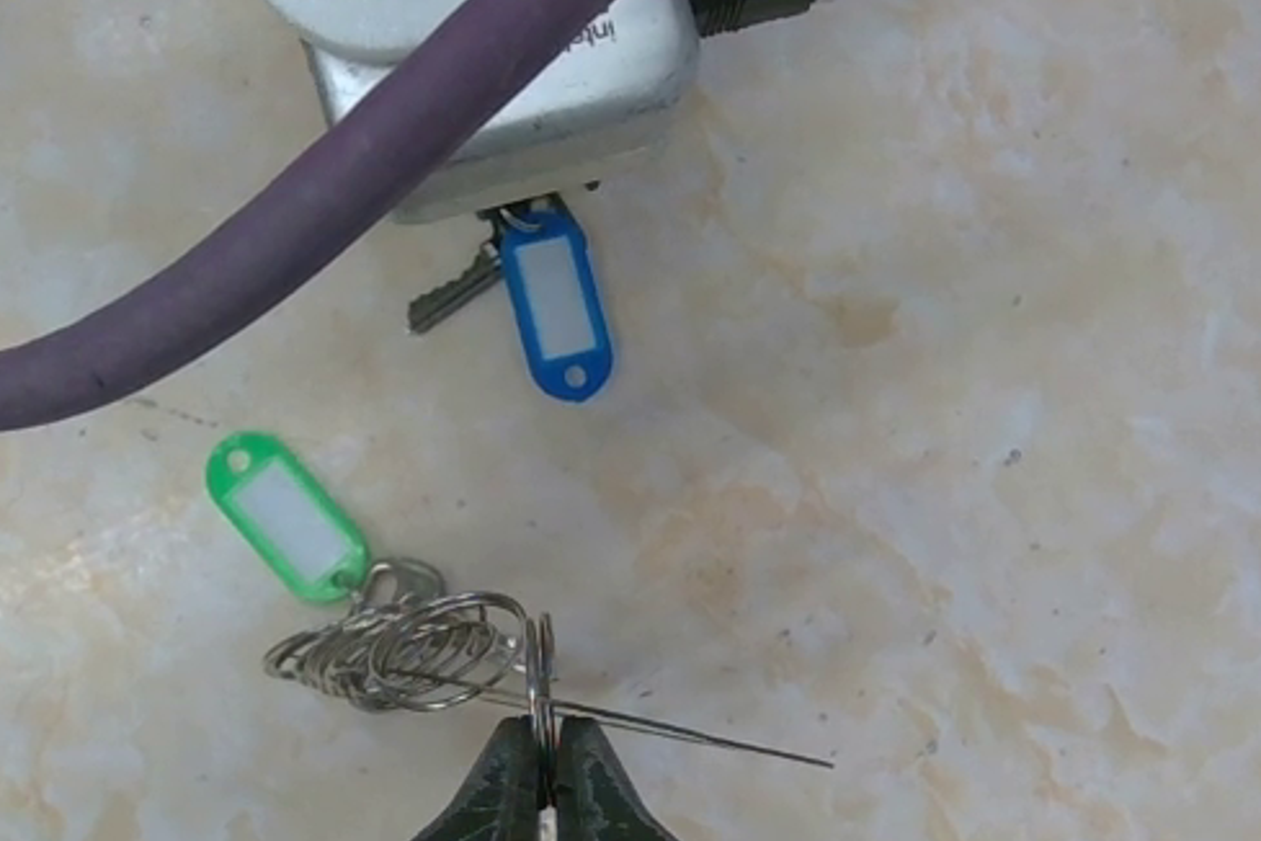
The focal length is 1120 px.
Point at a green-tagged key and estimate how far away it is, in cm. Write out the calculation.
Location: (313, 548)
Edge pixels: (222, 442), (352, 592)
Size in pixels = √((352 - 222)² + (592 - 442)²) = 198 px
Physical size ≈ 4.9 cm
Depth = focal length · physical size / size in pixels = 1120 · 4.9 / 198 = 27.7 cm
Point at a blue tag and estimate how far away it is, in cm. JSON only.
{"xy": [540, 238], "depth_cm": 28.4}
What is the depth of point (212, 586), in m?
0.277
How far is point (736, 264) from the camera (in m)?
0.300
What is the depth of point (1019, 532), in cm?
31.3
